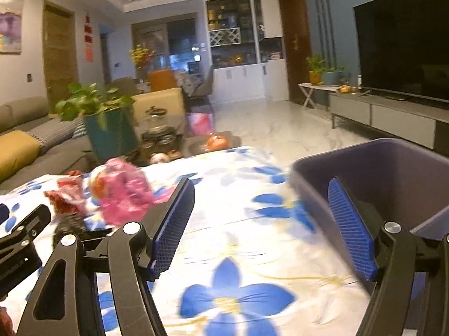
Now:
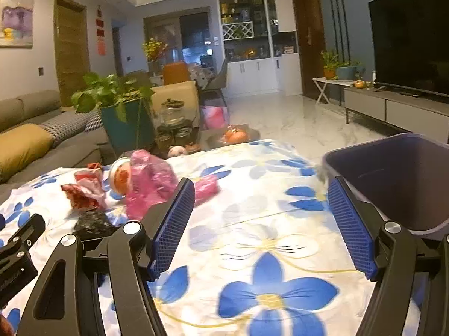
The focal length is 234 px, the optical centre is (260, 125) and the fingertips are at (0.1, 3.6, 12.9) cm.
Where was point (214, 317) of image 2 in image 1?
[175, 316]
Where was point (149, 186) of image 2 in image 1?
[122, 193]
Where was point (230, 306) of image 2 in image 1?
[189, 307]
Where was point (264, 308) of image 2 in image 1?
[221, 310]
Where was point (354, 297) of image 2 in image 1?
[311, 304]
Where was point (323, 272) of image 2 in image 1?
[282, 279]
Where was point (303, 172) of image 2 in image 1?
[274, 179]
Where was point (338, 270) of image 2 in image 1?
[297, 277]
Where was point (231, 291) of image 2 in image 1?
[191, 293]
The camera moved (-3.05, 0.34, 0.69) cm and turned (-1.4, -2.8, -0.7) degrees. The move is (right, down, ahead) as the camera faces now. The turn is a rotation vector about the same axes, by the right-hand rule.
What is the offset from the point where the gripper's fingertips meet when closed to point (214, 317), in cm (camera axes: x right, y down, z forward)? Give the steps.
Same point in image 1: (175, 316)
Lens distortion: too large to triangulate
Depth ~ 13.9 cm
Right of the camera ~ -3.7 cm
Down from the camera ~ 15.6 cm
From the fingertips = (right, down, depth) - fingertips = (-3.7, 15.6, 13.9) - (0.1, 3.6, 12.9) = (-3.8, 12.0, 1.0) cm
If I closed now, would that point be between the fingertips? no
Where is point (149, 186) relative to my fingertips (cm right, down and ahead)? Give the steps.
Same point in image 1: (122, 193)
Lens distortion: too large to triangulate
Depth ~ 26.4 cm
Right of the camera ~ -14.1 cm
Down from the camera ~ 7.7 cm
From the fingertips = (right, down, depth) - fingertips = (-14.1, 7.7, 26.4) - (0.1, 3.6, 12.9) = (-14.2, 4.1, 13.5) cm
If I closed now, would that point be between the fingertips? no
